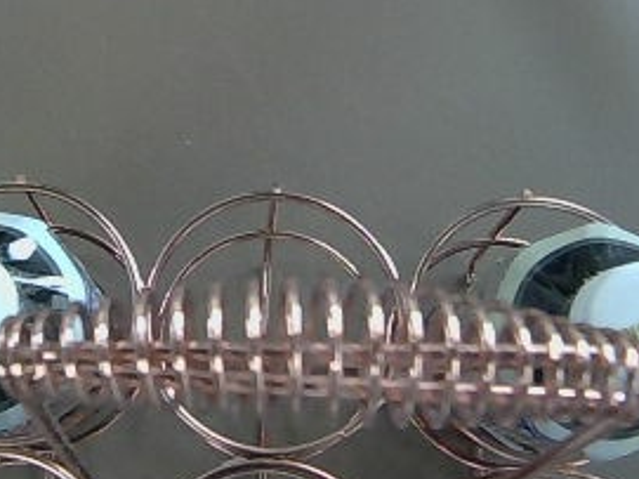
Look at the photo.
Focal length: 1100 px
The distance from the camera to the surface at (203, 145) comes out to 55 cm.
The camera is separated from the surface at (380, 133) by 56 cm.
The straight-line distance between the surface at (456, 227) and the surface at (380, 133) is 6 cm.
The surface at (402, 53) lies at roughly 57 cm from the camera.
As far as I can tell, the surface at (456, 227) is 54 cm from the camera.
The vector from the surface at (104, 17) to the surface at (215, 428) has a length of 22 cm.
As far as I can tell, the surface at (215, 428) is 52 cm from the camera.
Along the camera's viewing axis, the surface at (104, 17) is 56 cm out.
